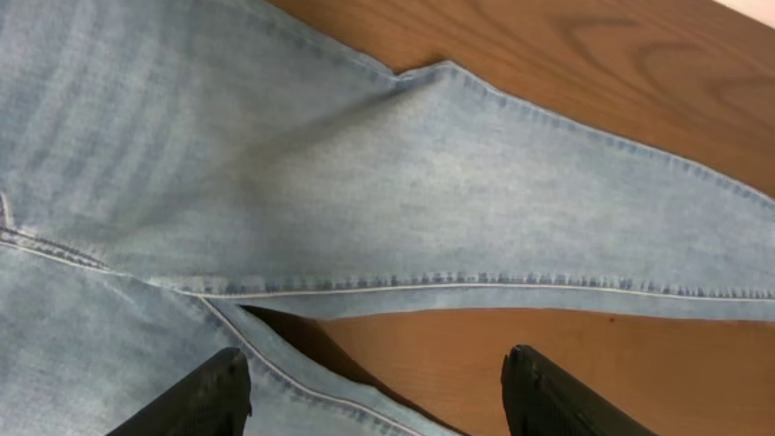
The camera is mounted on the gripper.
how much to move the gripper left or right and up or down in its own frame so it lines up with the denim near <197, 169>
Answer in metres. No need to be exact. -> Move 0.13 metres to the left and 0.04 metres down.
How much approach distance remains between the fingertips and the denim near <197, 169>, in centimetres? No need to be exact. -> Something like 23 centimetres.
